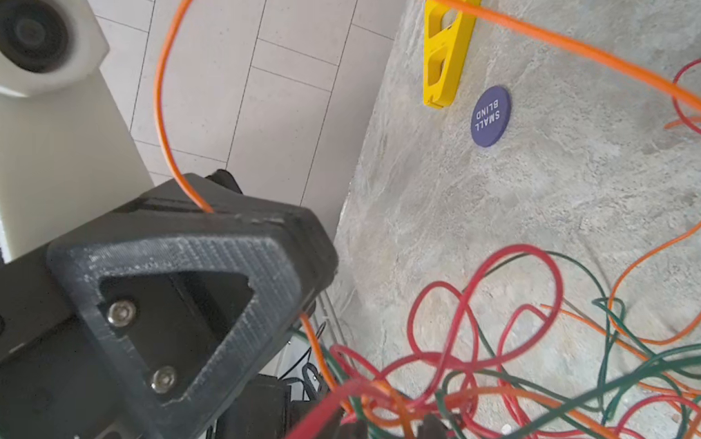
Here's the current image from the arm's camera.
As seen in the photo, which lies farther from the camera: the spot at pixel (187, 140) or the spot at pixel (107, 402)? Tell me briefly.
the spot at pixel (187, 140)

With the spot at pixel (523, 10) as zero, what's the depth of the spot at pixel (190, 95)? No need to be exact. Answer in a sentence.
I'd say 12 inches.

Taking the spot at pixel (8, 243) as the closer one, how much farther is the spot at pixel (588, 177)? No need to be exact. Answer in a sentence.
Depth difference is 5 inches.

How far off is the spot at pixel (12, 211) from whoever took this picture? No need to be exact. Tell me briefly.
Around 6 inches.

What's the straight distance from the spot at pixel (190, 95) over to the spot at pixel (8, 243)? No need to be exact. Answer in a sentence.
I'd say 22 inches.

